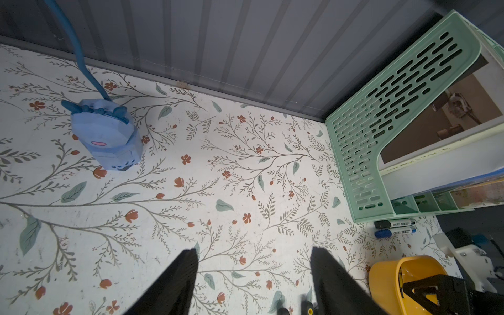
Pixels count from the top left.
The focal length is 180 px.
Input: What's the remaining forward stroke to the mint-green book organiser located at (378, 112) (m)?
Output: Approx. 0.29 m.
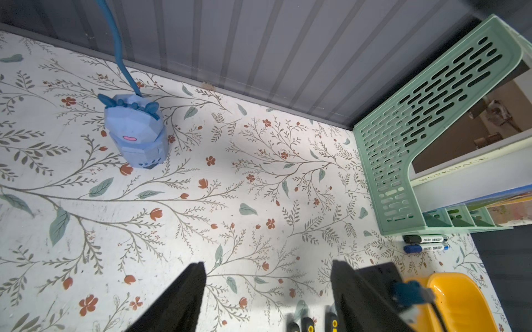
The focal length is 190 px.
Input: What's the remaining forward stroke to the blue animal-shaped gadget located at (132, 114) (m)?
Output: Approx. 0.14 m.
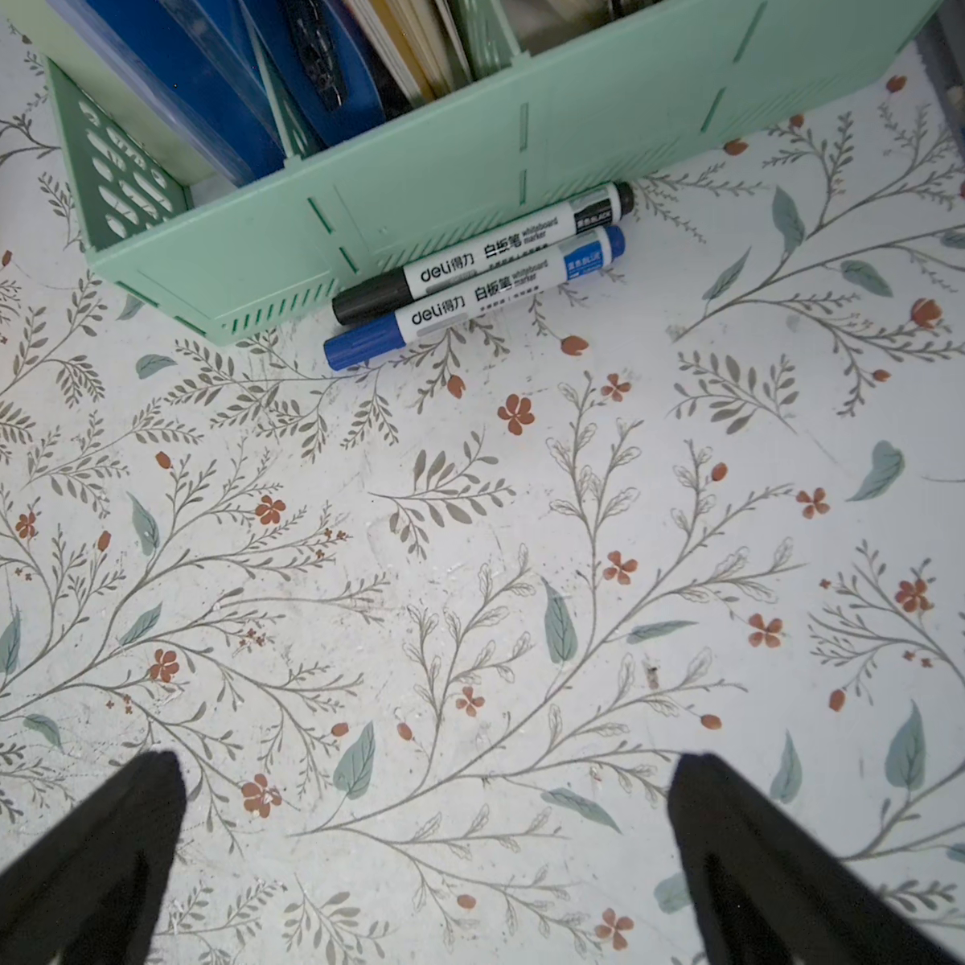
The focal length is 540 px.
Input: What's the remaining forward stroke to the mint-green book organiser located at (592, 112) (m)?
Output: Approx. 0.17 m.
